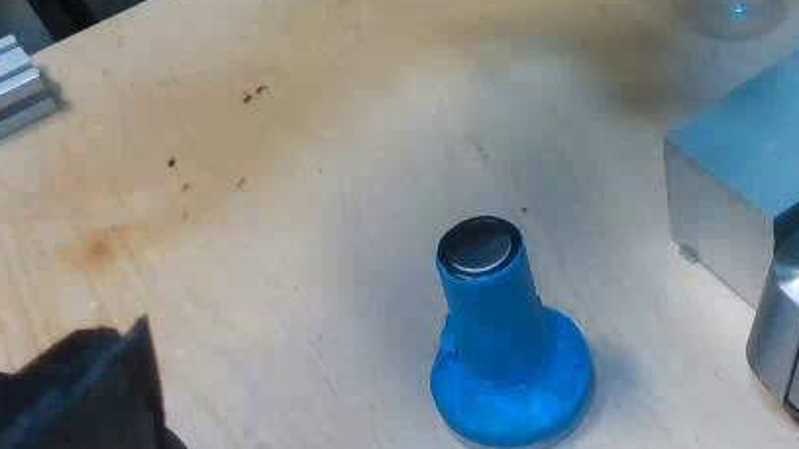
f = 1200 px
- Is the width of the blue tamper near (513, 371) above 30 millimetres?
- yep
- Compute the depth of the blue tamper near (513, 371) in camera coordinates. No need to be exact.
- 358 millimetres
